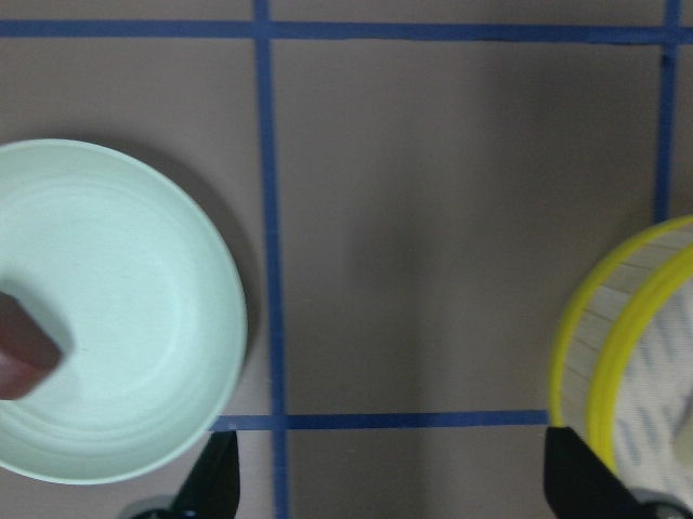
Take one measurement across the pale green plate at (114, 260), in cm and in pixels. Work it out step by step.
Actual size ≈ 19.1 cm
Opposite edges: (122, 155), (122, 479)
Size in the image = 479 - 155 = 324 px
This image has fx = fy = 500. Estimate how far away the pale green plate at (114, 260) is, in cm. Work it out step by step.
Distance from the camera = focal length * actual size / size in the image = 500 * 19.1 / 324 = 29.5 cm
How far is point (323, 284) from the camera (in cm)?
31.3
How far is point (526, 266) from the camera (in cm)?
31.5
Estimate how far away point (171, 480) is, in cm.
32.5
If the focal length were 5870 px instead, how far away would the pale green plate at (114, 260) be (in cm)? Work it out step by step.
Distance from the camera = focal length * actual size / size in the image = 5870 * 19.1 / 324 = 346.0 cm
